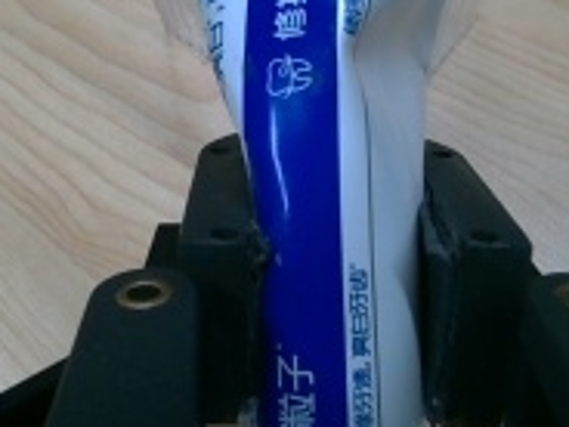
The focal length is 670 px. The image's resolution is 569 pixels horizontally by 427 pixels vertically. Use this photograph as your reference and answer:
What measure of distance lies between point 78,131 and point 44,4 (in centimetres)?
6.6

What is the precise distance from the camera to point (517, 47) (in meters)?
0.246

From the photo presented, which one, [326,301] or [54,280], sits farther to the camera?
[54,280]

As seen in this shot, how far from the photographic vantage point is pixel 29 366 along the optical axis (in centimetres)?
21.2

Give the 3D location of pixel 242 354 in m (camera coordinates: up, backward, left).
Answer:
(-0.016, -0.078, 0.005)

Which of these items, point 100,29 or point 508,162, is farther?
point 100,29

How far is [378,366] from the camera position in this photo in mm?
76

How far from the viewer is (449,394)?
0.260 ft

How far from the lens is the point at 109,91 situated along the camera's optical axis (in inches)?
9.92

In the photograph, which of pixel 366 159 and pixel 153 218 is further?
pixel 153 218

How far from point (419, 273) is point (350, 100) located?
0.023 m

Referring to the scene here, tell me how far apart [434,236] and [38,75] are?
0.217 metres

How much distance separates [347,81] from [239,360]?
34mm

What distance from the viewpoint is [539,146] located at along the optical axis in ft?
0.754

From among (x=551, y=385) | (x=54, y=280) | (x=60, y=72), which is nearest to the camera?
(x=551, y=385)

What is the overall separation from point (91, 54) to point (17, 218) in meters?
0.072

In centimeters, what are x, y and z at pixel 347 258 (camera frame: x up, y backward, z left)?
(-0.5, -7.6, -0.7)

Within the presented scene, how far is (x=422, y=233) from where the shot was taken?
83 millimetres

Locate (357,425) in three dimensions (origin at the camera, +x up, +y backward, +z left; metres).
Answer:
(-0.023, -0.075, -0.008)

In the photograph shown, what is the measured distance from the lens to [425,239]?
3.21 inches

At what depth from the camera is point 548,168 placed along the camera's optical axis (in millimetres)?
226

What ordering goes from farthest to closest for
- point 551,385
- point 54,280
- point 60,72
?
point 60,72, point 54,280, point 551,385

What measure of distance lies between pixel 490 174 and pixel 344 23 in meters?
0.165
